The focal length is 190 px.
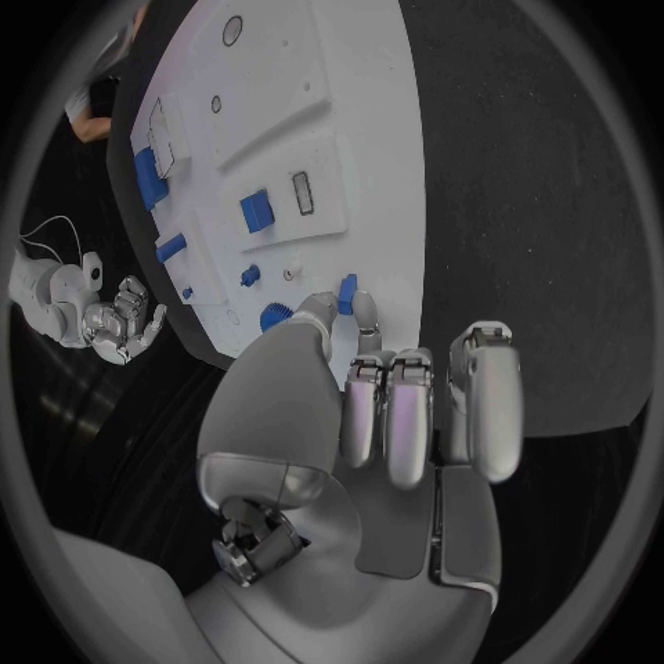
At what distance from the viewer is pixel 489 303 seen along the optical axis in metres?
0.111

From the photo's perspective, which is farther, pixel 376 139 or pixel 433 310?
pixel 433 310

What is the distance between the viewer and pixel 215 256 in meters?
0.190

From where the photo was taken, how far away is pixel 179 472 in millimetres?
644

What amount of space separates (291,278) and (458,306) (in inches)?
5.18

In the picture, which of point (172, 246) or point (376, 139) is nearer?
point (376, 139)

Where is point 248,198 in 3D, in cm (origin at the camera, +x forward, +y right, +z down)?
(10.8, -5.8, -7.3)

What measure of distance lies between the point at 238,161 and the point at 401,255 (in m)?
0.142

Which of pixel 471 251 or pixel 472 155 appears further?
pixel 471 251

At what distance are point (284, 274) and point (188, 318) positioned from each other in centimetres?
32.0

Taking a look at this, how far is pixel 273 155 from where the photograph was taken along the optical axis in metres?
0.106

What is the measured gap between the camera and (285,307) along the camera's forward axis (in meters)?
0.189

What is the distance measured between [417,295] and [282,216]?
10.9 centimetres

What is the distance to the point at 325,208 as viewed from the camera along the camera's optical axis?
0.113m

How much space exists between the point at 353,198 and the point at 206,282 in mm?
199

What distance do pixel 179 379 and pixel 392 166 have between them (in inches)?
59.65

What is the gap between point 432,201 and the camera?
0.095 metres

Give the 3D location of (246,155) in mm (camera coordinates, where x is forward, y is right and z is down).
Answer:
(113, -68, -111)

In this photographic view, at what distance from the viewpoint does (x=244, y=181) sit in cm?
12.0

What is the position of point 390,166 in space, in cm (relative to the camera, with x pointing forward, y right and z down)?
(9.0, 3.2, -7.7)

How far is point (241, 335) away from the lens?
0.869ft

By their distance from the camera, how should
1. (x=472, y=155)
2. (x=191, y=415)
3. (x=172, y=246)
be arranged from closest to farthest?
(x=472, y=155)
(x=172, y=246)
(x=191, y=415)

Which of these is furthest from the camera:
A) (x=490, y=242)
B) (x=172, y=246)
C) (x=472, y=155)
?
(x=172, y=246)
